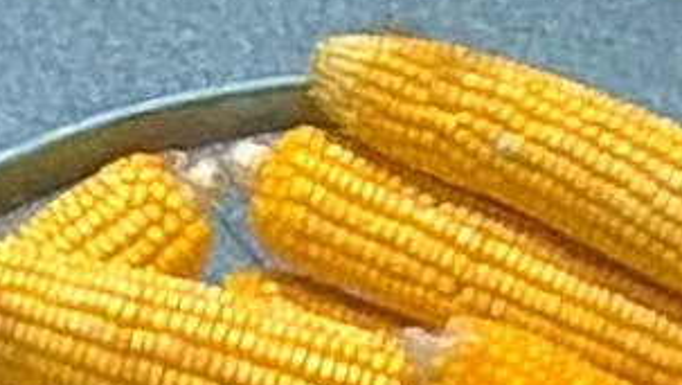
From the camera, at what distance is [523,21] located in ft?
3.837

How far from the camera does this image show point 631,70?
3.629ft

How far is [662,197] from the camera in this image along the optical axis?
479 millimetres

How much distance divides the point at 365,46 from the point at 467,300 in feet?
0.334

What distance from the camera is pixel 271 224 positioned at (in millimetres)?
544

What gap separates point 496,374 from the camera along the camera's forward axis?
45.4 centimetres

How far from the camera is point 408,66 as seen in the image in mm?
520

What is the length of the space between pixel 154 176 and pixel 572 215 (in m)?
0.161

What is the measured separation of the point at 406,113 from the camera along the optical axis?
0.521 metres

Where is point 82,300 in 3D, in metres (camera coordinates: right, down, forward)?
(-0.086, 0.036, 0.483)

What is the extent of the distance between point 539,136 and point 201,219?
13.6 centimetres

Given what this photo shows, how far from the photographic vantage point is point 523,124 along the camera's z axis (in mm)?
503

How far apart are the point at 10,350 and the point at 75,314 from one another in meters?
0.024

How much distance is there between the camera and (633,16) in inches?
45.28

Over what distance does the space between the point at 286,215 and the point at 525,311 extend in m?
0.099

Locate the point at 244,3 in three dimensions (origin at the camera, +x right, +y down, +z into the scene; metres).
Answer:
(-0.081, -0.161, 1.221)

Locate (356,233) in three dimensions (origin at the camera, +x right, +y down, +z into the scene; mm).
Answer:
(6, 15, 532)
